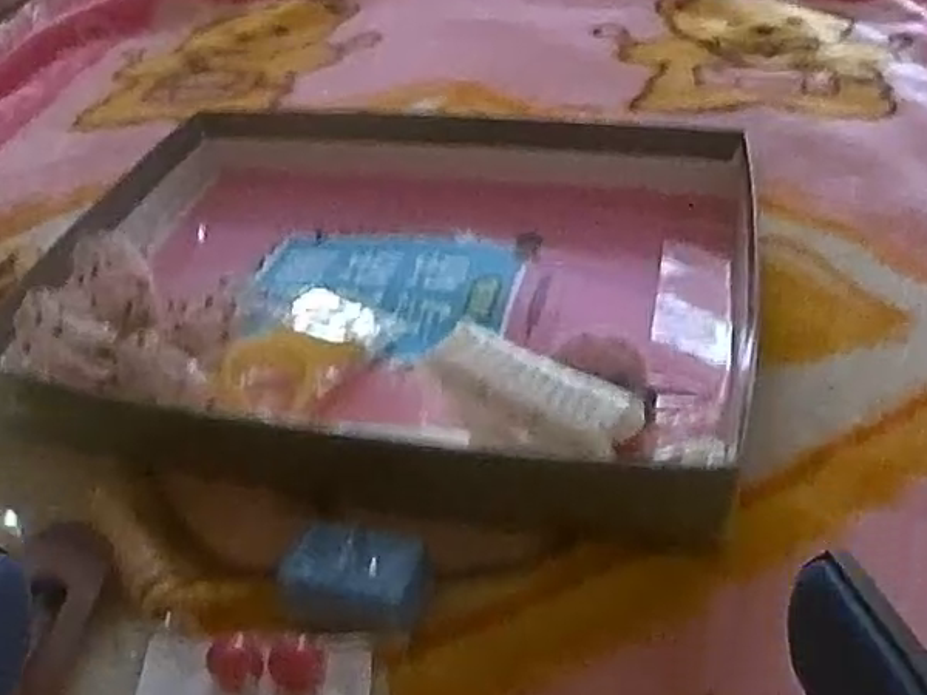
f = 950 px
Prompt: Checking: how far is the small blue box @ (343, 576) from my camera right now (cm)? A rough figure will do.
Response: 28 cm

